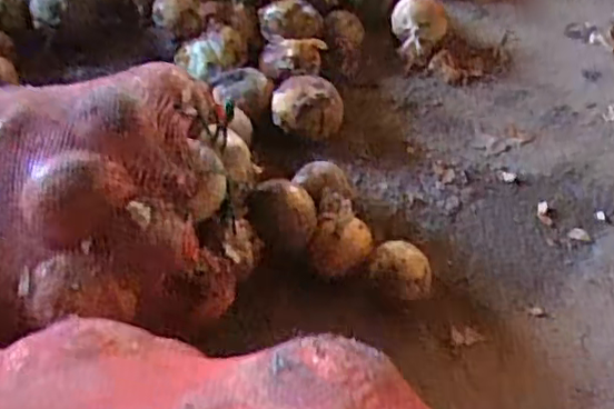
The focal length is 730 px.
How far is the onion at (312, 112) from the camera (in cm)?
103.9
